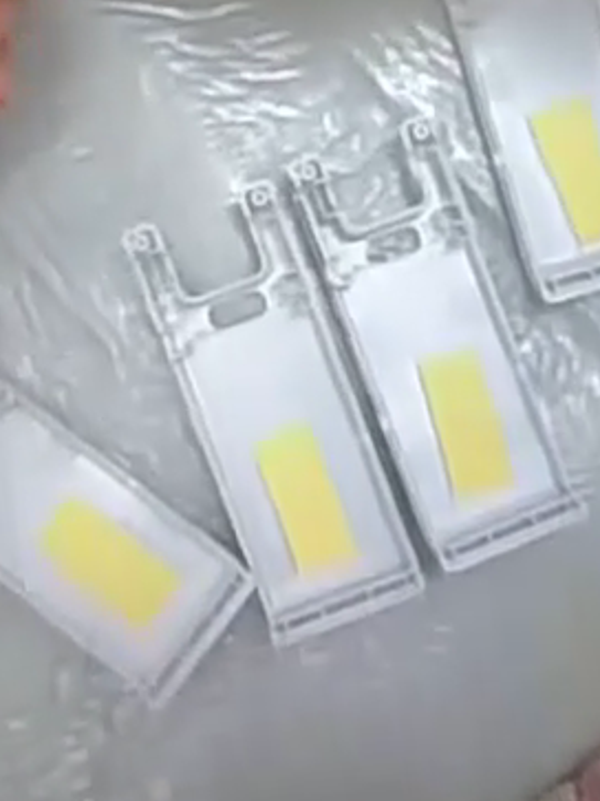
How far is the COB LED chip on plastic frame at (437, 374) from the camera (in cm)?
36.1
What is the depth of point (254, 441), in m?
0.351
